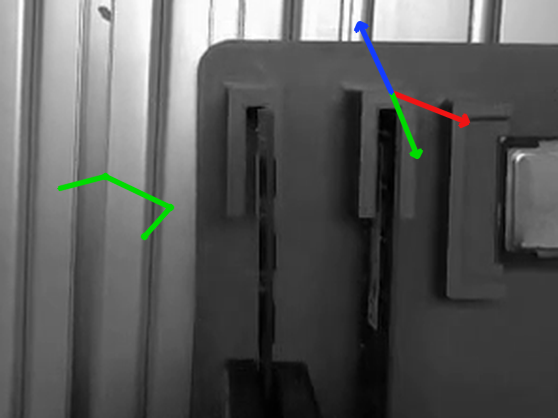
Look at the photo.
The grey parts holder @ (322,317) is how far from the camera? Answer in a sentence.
It's about 0.231 m away.

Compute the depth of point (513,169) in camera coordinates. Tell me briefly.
0.216 m from the camera.

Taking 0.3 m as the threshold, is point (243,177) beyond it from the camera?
no

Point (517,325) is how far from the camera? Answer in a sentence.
That's 0.235 m.

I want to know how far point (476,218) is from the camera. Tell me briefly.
About 0.220 m from the camera.

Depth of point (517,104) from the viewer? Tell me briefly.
0.223 m, roughly.

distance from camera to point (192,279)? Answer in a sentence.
It's roughly 0.232 m from the lens.

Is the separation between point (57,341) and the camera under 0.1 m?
no

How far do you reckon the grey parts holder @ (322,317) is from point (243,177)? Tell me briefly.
Estimated: 0.051 m.

